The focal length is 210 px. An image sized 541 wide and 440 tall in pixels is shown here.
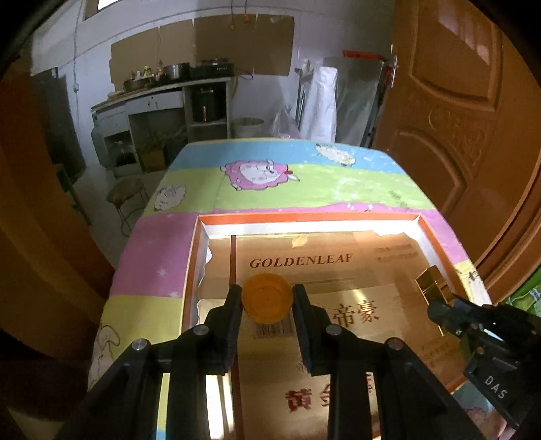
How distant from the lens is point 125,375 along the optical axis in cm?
4.5

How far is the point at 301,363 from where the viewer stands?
0.143 metres

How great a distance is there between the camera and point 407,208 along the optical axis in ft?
1.005

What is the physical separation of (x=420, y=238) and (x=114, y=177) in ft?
7.282

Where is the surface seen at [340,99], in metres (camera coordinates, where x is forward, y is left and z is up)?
(1.320, -0.582, 1.093)

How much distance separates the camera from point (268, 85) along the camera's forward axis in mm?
1533

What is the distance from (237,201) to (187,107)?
4.698ft

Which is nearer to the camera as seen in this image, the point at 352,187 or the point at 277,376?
the point at 277,376

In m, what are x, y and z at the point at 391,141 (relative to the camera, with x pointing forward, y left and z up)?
(0.798, -0.594, 0.460)

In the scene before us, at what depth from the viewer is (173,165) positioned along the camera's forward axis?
370 mm

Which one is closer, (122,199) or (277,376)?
(277,376)

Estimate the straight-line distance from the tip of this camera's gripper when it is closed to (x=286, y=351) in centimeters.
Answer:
6.3

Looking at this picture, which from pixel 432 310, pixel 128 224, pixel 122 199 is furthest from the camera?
pixel 128 224

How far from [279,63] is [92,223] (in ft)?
6.758

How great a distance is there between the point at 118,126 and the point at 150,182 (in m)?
0.594

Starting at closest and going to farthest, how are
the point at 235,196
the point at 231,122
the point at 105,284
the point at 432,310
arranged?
the point at 432,310 → the point at 105,284 → the point at 235,196 → the point at 231,122

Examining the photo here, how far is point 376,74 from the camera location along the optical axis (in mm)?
801

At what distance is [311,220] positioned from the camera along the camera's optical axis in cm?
23.4

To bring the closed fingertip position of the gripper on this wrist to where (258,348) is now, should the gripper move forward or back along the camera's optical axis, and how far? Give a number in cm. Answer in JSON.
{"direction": "forward", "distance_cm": 2.0}

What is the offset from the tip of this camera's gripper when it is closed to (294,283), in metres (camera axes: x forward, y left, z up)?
(0.067, -0.026, -0.010)

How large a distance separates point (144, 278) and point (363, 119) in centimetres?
141.2

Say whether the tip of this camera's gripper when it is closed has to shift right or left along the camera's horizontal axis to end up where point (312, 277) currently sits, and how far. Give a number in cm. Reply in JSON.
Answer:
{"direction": "right", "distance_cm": 4.5}

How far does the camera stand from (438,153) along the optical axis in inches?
19.85

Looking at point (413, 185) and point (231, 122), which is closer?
point (413, 185)

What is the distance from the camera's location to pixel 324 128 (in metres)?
1.222

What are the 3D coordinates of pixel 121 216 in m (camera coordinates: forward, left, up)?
(1.183, 1.021, 0.142)

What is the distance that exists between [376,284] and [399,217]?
11.1 cm
